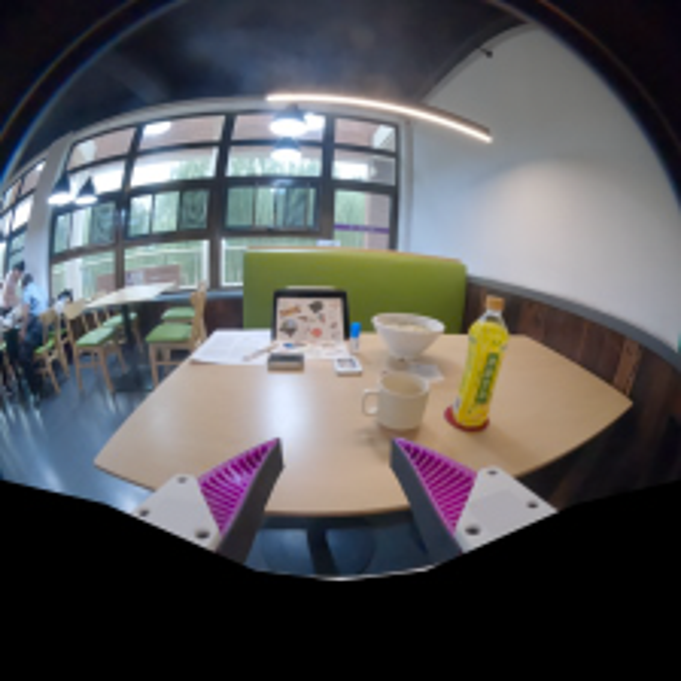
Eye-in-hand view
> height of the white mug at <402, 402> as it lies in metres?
0.074 meters
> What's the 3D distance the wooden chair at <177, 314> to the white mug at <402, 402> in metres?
2.659 meters
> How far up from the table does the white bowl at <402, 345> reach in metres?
0.099 meters
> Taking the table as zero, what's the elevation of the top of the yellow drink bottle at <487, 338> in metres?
0.214 meters
